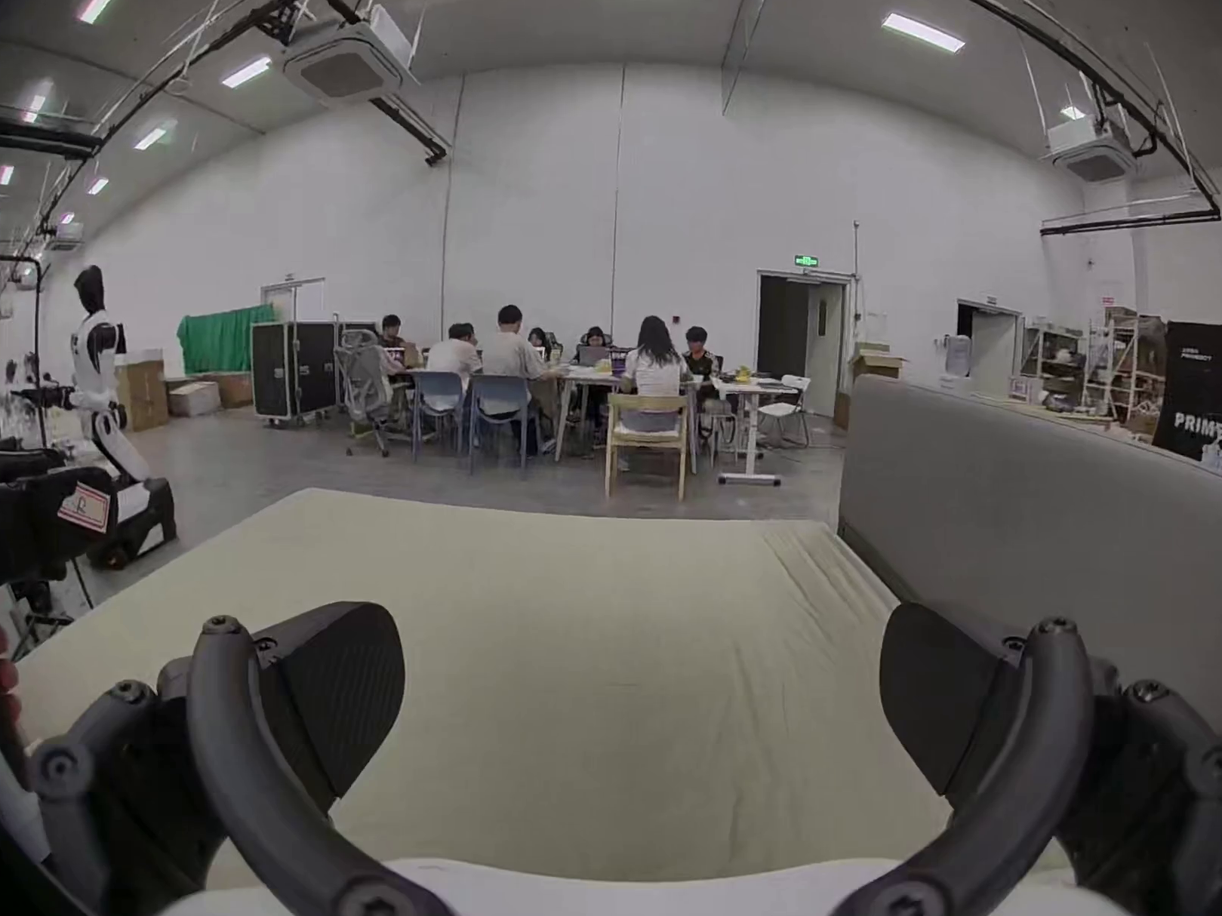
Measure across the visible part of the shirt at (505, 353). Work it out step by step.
Physical span ≈ 46.0 cm
Endpoints: (483, 351), (542, 358)
Span in pixels = sqrt((542 - 483)^2 + (358 - 351)^2) = 59 px
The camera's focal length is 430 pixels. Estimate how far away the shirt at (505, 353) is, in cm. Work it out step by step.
Distance from the camera = focal length * physical span / span in pixels = 430 * 46.0 / 59 = 335.3 cm
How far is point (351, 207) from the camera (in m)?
5.527
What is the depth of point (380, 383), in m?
3.396
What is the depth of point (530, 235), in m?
5.666
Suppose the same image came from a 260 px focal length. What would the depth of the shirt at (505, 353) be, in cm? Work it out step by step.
Distance from the camera = focal length * physical span / span in pixels = 260 * 46.0 / 59 = 202.7 cm
